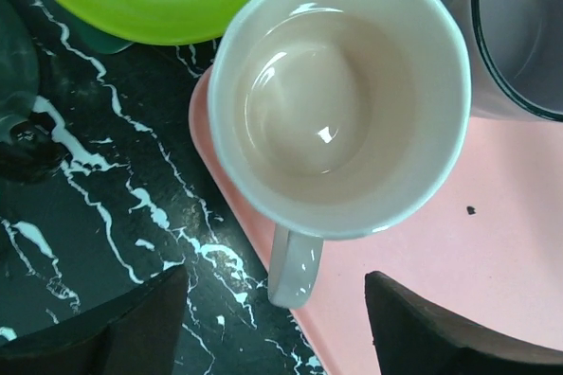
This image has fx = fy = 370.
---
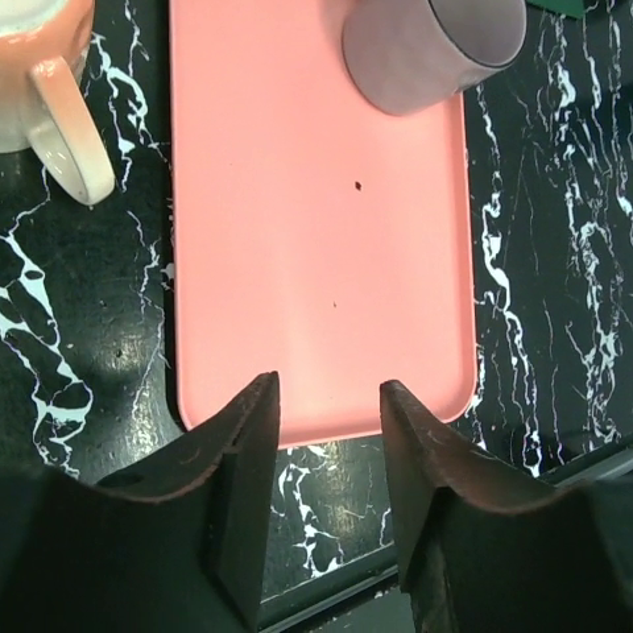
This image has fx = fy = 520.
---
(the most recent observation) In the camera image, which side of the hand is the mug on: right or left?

right

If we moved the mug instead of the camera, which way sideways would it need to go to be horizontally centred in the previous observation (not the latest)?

left

